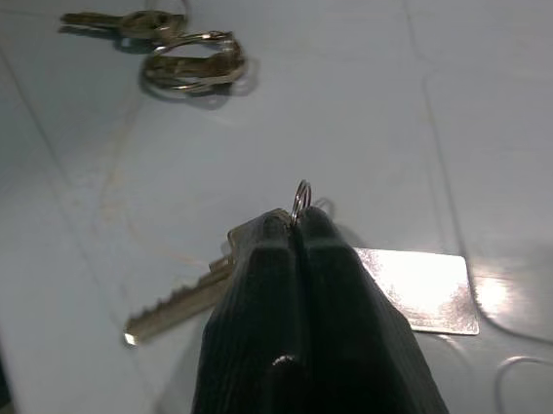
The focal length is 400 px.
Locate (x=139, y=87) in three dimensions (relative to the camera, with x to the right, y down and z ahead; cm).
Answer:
(-5.3, -4.7, 15.3)

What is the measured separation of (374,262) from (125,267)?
70 mm

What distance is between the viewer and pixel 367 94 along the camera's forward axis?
144 mm

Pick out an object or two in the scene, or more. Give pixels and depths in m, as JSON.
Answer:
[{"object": "key", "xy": [178, 302], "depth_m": 0.104}]

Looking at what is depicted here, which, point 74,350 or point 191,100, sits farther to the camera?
point 191,100

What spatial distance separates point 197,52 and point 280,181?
0.247 ft

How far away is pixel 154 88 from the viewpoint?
152mm

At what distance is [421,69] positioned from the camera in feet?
0.49

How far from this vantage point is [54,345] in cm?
9.9

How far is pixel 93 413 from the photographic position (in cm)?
9.1

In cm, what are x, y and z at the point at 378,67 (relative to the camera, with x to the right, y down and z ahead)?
(3.9, -5.3, 15.1)

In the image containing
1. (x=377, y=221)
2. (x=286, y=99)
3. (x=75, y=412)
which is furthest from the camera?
(x=286, y=99)

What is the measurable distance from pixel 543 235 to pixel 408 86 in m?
0.07

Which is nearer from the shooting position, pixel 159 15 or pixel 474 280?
pixel 474 280

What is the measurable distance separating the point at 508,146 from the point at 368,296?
89 mm

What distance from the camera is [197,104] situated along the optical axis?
0.479 feet

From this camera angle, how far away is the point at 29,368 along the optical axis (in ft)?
0.32

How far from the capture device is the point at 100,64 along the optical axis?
0.16m
